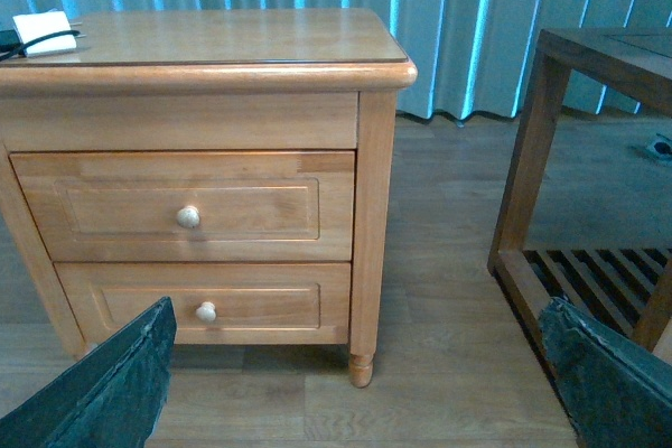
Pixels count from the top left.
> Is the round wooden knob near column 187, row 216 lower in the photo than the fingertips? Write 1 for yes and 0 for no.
0.
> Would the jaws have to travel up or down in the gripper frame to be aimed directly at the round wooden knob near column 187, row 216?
Down.
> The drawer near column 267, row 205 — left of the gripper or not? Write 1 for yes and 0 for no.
1
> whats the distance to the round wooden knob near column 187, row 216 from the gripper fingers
41.4 centimeters.
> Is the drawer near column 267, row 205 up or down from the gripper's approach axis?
Down.
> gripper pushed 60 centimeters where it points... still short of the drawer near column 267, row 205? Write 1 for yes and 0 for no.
0
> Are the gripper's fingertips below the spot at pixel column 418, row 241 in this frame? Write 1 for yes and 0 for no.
1.
